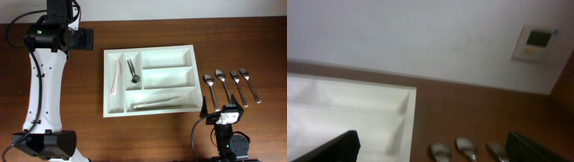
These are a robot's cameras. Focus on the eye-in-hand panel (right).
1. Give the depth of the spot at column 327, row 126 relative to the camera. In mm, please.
About 323 mm from the camera.
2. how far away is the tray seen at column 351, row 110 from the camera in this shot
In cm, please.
Its depth is about 32.0 cm.
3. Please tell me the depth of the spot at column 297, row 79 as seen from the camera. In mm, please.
About 389 mm from the camera.
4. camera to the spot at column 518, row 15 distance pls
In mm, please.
I'd say 542 mm.
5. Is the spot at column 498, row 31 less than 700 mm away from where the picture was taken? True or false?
true
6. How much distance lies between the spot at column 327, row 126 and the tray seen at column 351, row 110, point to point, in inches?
Just about 2.5 in.
